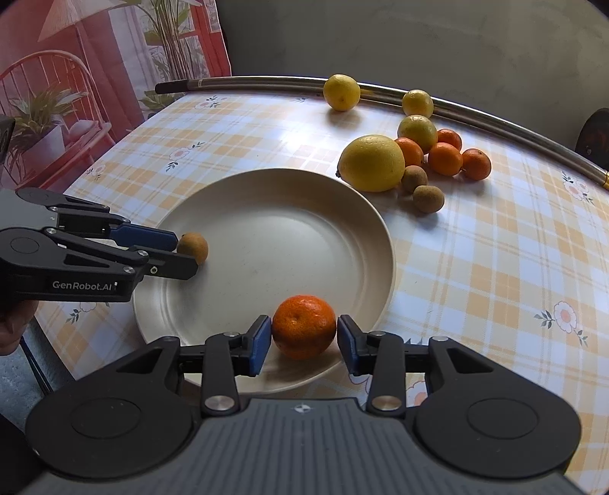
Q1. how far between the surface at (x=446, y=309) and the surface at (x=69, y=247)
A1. 9.8 in

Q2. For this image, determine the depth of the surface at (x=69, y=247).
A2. 4.7 in

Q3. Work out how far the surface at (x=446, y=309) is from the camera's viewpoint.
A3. 7.4 in

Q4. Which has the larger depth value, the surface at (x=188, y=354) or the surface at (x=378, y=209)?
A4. The surface at (x=378, y=209)

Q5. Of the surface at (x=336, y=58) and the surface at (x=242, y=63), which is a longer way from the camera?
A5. The surface at (x=242, y=63)

